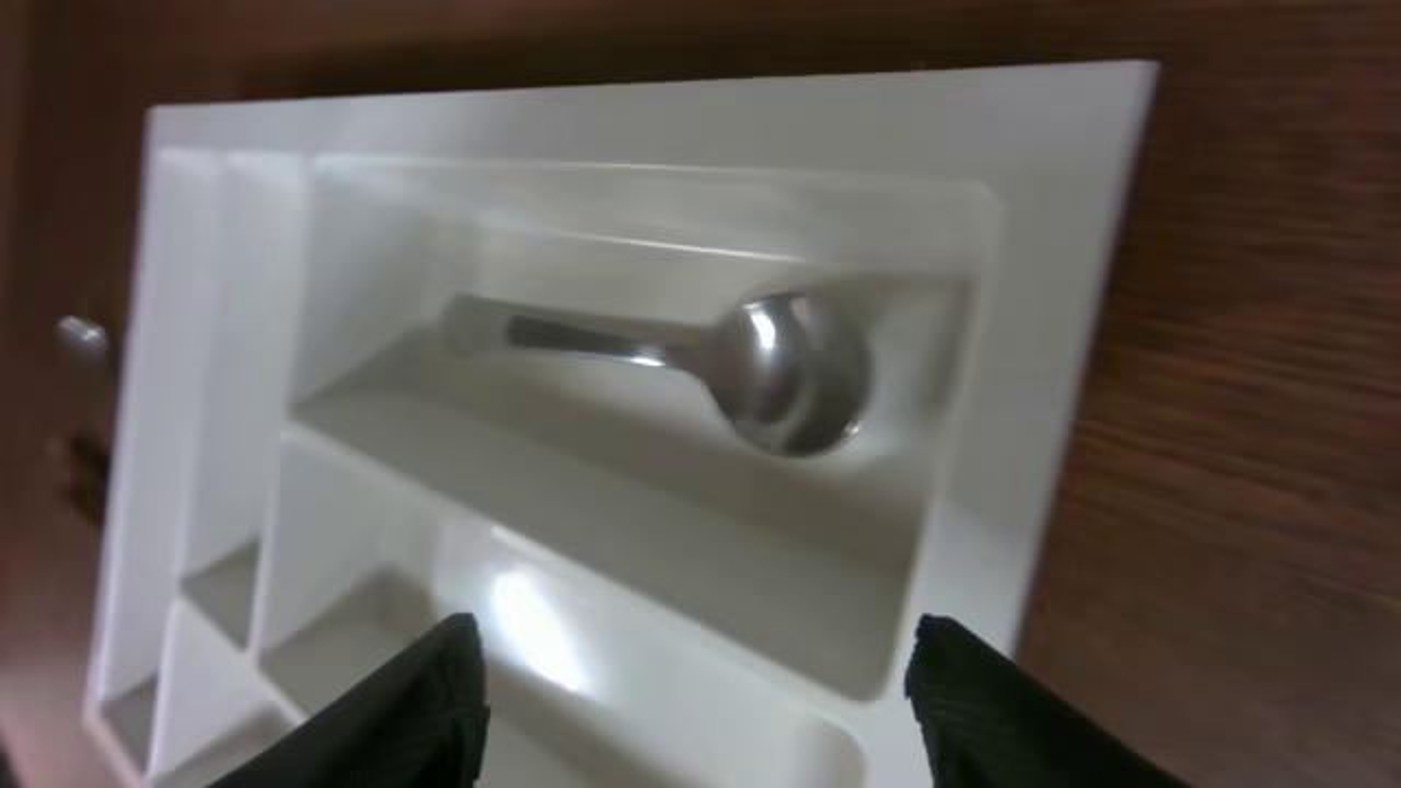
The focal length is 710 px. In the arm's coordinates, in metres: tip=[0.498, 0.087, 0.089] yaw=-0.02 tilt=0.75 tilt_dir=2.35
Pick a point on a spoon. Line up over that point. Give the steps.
Spoon: pixel (780, 360)
Going straight down, the gripper lands at: (912, 557)
Error right in the picture ≈ -0.032 m
Error up in the picture ≈ 0.049 m
Picture right, in the arm's axes = (cos(yaw), sin(yaw)) = (cos(-0.02), sin(-0.02)) = (1.000, -0.020)
Picture up, in the arm's axes = (-sin(yaw), cos(yaw)) = (0.020, 1.000)
Move = error right × picture right + error up × picture up = -0.032 × (1.000, -0.020) + 0.049 × (0.020, 1.000) = (-0.031, 0.050) m
Goal = tip + move = (0.498, 0.087) + (-0.031, 0.050) = (0.467, 0.137) m
Length of the move = √((-0.031)² + 0.050²) = 0.059 m
Lined up already (within 0.02 m)? 0.059 ≥ 0.02, so no
